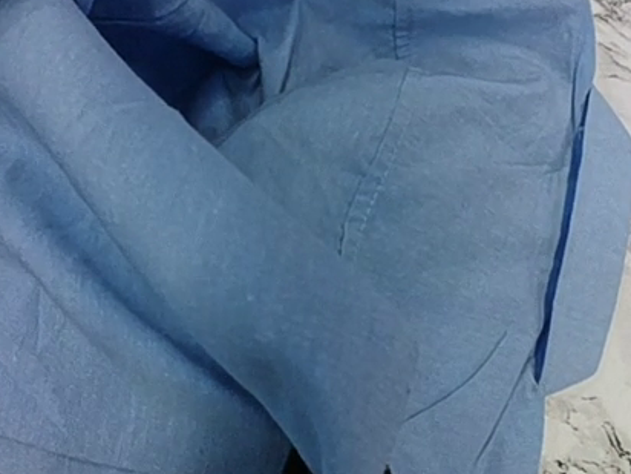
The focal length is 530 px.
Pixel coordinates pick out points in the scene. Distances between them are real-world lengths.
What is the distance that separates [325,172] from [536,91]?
0.111m

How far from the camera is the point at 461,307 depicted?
21.6 centimetres

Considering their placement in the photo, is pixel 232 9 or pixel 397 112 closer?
pixel 232 9

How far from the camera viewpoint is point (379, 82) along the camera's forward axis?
0.744 ft

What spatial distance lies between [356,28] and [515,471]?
207mm

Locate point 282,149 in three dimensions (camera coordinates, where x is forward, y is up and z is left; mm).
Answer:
(217, 36, 14)

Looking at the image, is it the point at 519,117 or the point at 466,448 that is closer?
the point at 466,448

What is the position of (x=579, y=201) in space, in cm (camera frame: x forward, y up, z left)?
(23.1, 1.5, -12.7)

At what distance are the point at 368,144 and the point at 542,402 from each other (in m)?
0.138

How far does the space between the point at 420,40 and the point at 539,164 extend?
0.261 ft

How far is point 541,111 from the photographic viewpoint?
231 mm

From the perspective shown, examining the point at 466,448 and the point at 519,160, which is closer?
the point at 466,448

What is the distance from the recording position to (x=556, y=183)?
0.230 meters

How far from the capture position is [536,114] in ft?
0.756

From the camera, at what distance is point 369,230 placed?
0.707 ft

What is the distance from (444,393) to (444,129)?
113 mm

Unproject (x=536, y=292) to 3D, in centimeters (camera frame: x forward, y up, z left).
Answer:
(22.0, -2.5, -9.8)

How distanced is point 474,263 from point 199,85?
0.143 metres

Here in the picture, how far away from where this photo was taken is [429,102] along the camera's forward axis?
0.226 m

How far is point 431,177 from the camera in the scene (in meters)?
0.223

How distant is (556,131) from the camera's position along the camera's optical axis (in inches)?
9.16
